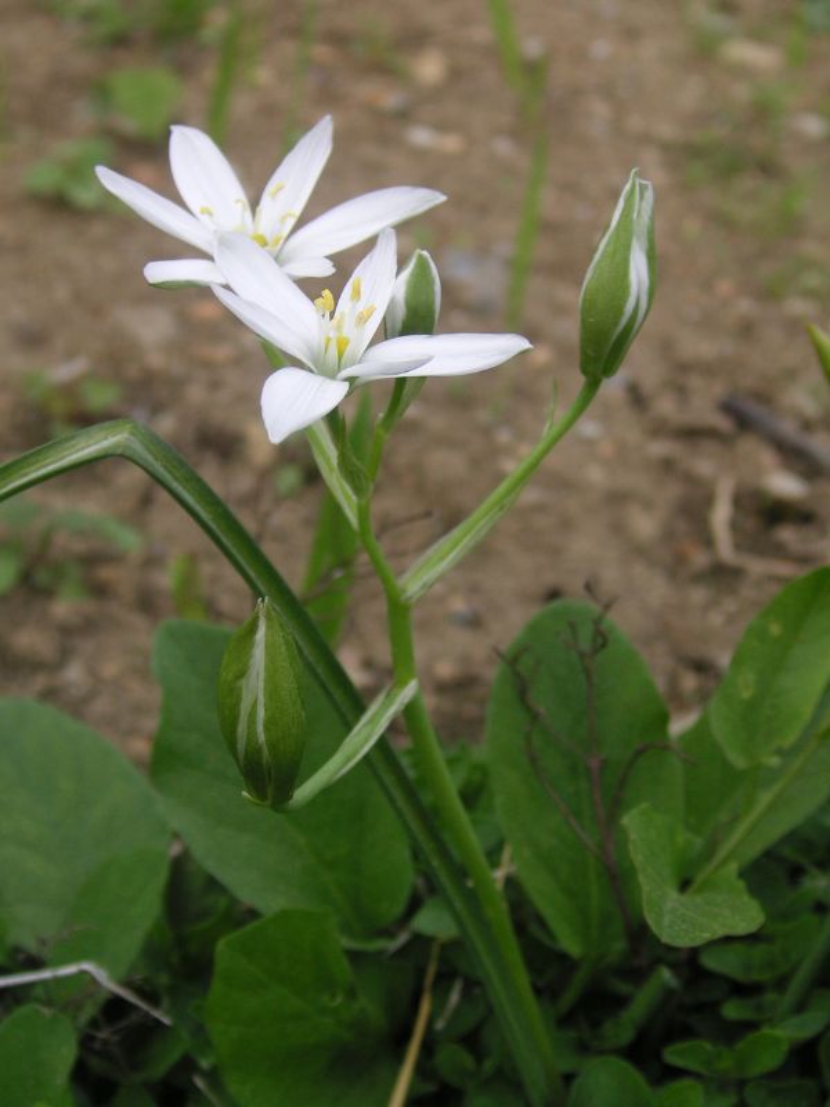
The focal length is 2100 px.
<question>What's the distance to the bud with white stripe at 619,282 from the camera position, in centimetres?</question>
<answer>It's roughly 21.1 centimetres from the lens.</answer>
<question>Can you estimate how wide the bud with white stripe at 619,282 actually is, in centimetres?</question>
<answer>Around 0.7 centimetres across.</answer>
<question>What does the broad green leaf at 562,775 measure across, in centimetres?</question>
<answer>2.3 centimetres wide.</answer>
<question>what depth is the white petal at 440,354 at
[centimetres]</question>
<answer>The white petal at 440,354 sits about 19.7 centimetres away.</answer>
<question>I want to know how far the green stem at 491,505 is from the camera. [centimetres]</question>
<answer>Close to 21.4 centimetres.</answer>
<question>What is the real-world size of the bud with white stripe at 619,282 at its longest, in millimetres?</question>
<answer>22 millimetres or so.</answer>
